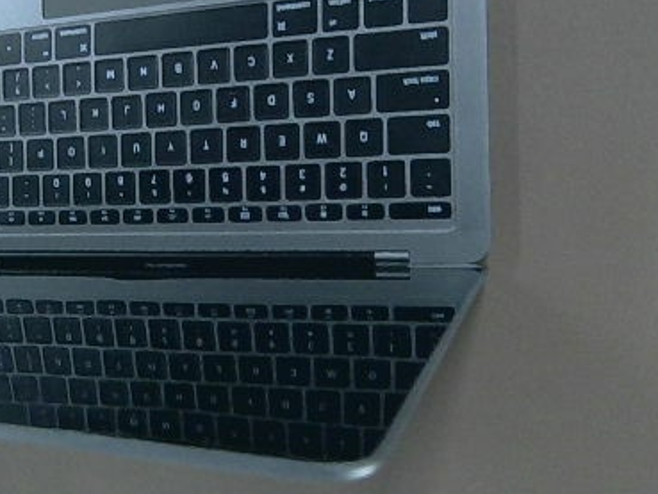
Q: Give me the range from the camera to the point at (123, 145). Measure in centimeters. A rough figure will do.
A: 40 cm
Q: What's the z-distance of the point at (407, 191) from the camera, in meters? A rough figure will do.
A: 0.36 m
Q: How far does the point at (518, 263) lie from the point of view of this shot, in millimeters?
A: 355 mm
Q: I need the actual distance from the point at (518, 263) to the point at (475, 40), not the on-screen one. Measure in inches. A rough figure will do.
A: 4 in
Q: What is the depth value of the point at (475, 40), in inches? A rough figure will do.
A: 14 in
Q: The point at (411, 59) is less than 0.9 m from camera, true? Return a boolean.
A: true
